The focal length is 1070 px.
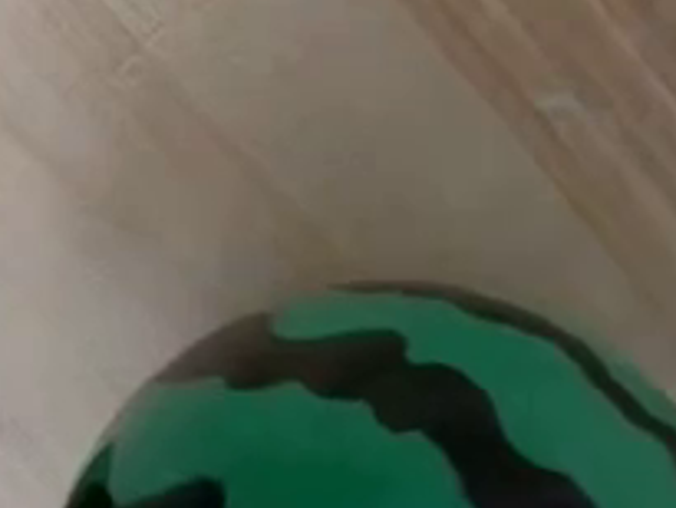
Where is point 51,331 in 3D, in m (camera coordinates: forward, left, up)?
(0.111, 0.030, -0.008)

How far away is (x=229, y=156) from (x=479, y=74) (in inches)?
0.95

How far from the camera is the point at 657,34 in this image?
8.8 cm

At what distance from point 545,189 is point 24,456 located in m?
0.07

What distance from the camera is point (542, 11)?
89mm

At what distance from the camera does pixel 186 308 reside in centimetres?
10.8

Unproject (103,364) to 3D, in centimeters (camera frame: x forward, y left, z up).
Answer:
(11.3, 2.5, -1.2)

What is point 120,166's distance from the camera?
101mm

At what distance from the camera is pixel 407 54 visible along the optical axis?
3.62 inches

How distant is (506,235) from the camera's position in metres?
0.10

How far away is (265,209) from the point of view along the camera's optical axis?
0.332ft

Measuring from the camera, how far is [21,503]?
124 millimetres

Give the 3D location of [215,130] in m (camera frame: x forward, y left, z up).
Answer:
(0.098, 0.011, 0.012)

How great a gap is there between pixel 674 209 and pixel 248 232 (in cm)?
3.9

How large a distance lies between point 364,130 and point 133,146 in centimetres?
2.2

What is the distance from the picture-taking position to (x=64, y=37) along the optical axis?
95mm
